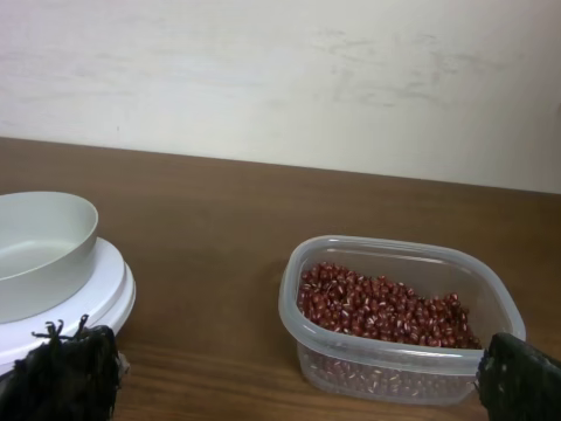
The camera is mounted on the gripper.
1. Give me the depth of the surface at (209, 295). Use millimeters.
about 359 mm
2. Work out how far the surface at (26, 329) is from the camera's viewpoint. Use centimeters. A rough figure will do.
about 27 cm
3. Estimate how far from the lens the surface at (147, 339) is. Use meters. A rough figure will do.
about 0.31 m
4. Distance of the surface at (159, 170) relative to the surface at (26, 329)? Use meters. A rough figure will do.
about 0.35 m
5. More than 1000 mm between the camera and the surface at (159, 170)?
no
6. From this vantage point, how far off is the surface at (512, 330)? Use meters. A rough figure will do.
about 0.23 m
